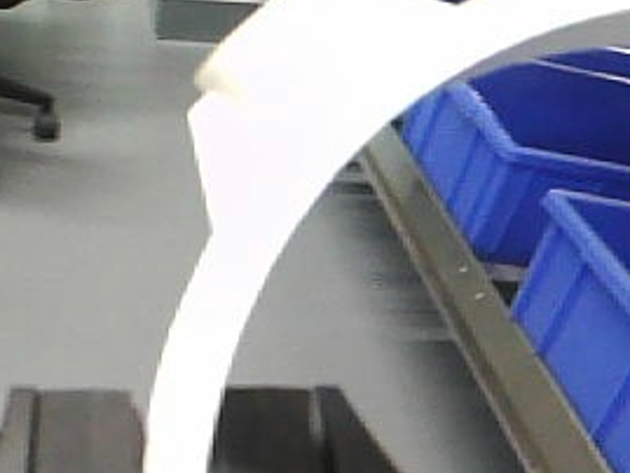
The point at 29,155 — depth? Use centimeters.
223.3 centimeters
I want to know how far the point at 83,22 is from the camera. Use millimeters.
2814 millimeters
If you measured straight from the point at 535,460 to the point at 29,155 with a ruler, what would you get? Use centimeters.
127.5 centimeters
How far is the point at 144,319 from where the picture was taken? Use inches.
73.0 inches
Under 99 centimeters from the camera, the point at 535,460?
Nope
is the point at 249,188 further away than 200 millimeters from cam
Nope
